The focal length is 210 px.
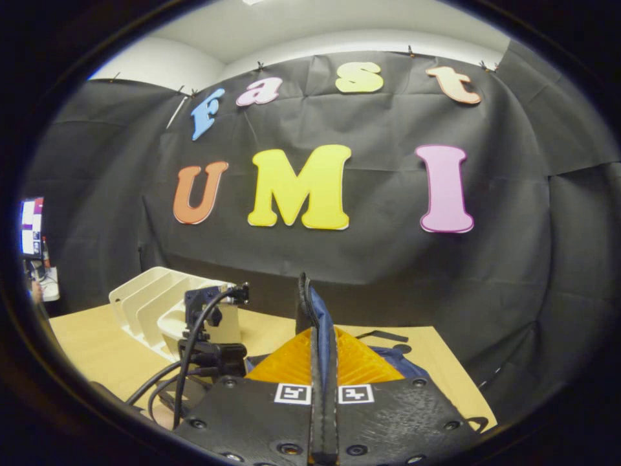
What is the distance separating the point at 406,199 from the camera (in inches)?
21.54

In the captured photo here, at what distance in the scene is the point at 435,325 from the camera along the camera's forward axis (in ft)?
1.82

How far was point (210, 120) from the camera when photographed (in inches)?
34.08

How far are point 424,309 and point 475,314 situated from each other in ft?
0.61

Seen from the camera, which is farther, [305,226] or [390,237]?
[305,226]

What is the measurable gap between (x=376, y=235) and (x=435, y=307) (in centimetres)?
33.0

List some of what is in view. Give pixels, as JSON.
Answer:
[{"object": "bookshelf", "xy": [147, 300]}]

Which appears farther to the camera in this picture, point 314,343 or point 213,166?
point 213,166

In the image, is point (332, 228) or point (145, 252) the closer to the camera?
point (332, 228)

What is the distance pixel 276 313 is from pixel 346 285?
0.978ft

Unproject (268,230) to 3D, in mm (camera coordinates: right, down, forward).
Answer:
(-140, -11, 711)

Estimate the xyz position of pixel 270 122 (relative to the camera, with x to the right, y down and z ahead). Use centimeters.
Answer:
(-16.4, -51.3, 74.5)

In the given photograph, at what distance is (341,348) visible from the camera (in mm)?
103

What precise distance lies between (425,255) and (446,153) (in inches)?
14.02

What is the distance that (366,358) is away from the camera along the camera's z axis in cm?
8.8

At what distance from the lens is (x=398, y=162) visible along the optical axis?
0.57 m

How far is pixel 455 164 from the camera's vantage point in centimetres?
48.1

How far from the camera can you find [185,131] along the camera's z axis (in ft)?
3.03
